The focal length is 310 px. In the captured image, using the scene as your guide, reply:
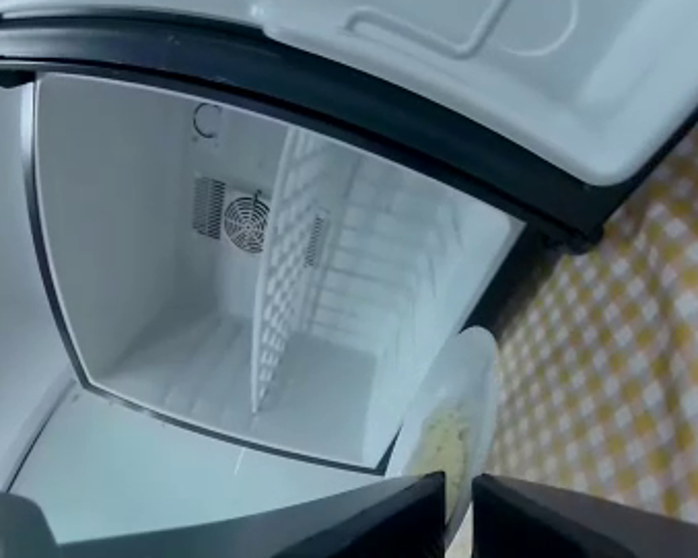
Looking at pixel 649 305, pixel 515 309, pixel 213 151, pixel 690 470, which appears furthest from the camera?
pixel 213 151

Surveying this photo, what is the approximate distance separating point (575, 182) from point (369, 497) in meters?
0.160

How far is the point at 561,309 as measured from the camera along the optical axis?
18.3 cm

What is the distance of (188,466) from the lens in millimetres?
1331

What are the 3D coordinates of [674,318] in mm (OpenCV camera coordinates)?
(140, 12, 87)

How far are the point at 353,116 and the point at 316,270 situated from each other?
0.355m

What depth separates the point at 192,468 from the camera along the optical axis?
1.329 meters

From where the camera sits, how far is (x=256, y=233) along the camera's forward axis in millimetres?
465

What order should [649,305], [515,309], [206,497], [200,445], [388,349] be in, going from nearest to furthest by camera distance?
[649,305], [515,309], [388,349], [206,497], [200,445]

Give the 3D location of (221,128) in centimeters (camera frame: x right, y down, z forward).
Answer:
(-17.3, -19.3, 41.1)

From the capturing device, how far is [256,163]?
0.426 m

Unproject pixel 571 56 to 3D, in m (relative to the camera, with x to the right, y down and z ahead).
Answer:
(0.076, -0.092, 0.089)

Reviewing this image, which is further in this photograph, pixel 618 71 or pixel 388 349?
pixel 388 349

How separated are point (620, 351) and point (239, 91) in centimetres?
23.6

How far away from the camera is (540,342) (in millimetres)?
196

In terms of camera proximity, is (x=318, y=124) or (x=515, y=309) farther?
(x=515, y=309)

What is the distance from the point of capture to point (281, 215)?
28.1 cm

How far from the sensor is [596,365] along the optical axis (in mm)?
133

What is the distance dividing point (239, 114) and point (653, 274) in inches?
18.07

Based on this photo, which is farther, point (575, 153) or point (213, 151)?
point (213, 151)

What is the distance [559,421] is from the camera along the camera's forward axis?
0.147 metres

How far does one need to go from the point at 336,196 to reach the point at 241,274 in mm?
202

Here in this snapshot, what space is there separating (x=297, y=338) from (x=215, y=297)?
0.515ft
